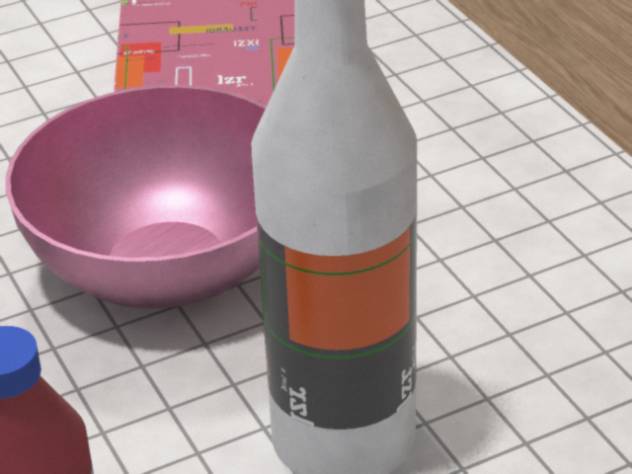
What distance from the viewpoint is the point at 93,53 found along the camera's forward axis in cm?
118.2

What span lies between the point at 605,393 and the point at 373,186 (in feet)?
0.76

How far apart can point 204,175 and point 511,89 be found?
234 mm

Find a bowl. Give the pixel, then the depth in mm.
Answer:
[142,195], 1025 mm

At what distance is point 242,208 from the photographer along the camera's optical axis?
1008mm

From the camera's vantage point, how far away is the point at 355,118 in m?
0.72

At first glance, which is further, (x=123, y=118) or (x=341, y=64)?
(x=123, y=118)

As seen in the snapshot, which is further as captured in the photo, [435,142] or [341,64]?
[435,142]

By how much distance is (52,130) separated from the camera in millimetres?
993

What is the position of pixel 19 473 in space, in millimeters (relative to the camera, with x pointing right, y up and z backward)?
(-122, -97, -681)

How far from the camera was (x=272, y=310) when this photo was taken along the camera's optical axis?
0.80m

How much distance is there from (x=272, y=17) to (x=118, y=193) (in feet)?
0.76

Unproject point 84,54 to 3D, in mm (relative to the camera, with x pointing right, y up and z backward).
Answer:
(-165, 130, -1181)

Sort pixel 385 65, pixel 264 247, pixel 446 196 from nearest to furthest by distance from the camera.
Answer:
pixel 264 247, pixel 446 196, pixel 385 65

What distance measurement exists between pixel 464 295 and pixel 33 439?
1.139 feet

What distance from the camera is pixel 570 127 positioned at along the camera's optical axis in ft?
3.57

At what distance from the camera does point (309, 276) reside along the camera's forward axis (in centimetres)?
76.2

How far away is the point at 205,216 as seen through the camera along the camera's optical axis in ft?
3.33
